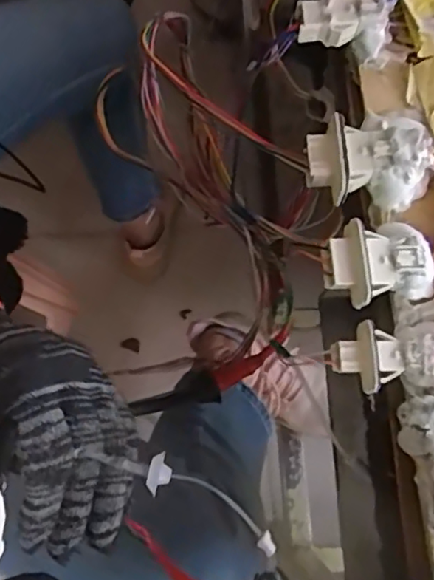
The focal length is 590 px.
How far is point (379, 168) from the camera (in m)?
0.288
